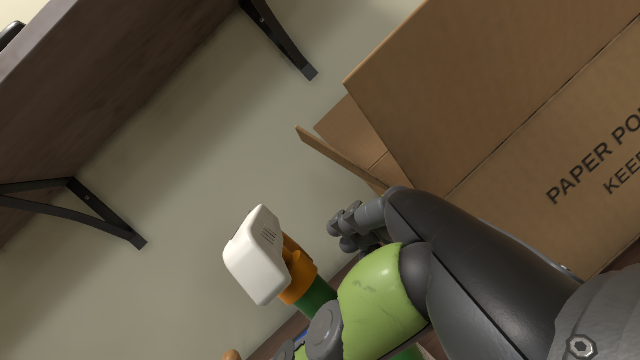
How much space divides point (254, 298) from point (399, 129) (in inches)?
4.99

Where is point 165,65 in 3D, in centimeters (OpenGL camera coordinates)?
(-27.2, 20.2, -46.0)

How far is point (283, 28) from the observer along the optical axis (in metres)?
0.498

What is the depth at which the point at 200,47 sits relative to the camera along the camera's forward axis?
0.494 m

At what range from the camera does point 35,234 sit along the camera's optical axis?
517 mm

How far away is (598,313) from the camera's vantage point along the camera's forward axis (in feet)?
0.143

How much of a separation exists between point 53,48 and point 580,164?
0.521m

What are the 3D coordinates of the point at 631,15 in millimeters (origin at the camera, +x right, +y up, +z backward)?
(216, 114, -182)

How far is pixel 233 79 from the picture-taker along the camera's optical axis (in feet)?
1.653

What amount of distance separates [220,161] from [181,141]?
8.3 cm

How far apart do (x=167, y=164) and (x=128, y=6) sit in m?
0.274

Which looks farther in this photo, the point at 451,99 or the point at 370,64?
the point at 451,99

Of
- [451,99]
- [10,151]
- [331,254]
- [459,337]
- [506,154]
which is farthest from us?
[331,254]

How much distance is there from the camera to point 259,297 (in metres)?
0.148

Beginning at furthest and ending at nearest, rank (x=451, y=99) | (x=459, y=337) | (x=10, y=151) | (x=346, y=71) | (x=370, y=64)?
(x=346, y=71) → (x=10, y=151) → (x=451, y=99) → (x=370, y=64) → (x=459, y=337)

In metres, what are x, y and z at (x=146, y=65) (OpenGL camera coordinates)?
(-0.282, 0.186, -0.425)

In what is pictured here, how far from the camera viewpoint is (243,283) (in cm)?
15.0

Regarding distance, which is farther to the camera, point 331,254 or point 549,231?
point 331,254

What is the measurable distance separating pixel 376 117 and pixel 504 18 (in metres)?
0.090

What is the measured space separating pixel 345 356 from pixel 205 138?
1.658 feet

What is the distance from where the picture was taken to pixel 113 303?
1.774 feet

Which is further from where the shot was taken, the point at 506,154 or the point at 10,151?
the point at 10,151

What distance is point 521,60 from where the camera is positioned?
16.1 cm
